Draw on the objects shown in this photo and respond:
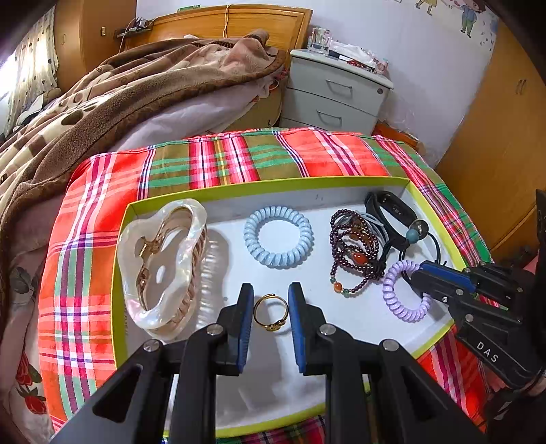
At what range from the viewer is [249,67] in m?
0.512

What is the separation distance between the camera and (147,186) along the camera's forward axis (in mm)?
174

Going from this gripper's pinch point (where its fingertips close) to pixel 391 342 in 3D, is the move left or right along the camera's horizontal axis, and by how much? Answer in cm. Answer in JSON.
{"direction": "right", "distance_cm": 4.7}

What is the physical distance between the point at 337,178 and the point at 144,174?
188 millimetres

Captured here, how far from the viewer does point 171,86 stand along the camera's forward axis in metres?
0.346

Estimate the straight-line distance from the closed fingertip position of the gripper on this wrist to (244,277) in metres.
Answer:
0.022

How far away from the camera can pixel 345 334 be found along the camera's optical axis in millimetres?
71

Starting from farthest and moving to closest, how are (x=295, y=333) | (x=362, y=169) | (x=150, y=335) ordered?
(x=362, y=169) → (x=150, y=335) → (x=295, y=333)

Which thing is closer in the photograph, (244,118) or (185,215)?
(185,215)

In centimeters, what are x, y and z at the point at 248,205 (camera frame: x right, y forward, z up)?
(-1.7, 16.6, 2.3)

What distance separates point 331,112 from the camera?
706 millimetres

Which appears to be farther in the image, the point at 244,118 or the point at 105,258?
the point at 244,118

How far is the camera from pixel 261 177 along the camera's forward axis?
19.3 cm

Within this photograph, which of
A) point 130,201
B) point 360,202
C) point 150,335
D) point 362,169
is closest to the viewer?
point 150,335

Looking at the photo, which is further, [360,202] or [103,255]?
[360,202]

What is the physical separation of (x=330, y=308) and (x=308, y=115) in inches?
32.29

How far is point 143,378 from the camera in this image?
46 millimetres

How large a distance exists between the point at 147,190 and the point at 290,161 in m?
0.148

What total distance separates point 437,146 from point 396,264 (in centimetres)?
137.4

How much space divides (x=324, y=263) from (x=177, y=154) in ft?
0.623

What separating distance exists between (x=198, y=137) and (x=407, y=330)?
30.7cm

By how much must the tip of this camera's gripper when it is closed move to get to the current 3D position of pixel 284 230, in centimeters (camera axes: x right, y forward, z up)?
(1.2, 3.9, 3.9)

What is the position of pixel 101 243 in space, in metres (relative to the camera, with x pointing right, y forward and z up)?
(-0.143, 0.135, -0.007)

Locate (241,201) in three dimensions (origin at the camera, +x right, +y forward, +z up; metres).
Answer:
(-0.022, 0.160, 0.026)

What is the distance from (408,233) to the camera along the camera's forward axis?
15.7cm

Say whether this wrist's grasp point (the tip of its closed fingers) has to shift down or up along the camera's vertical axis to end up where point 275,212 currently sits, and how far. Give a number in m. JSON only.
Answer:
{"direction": "up", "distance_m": 0.053}

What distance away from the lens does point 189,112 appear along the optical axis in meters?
0.365
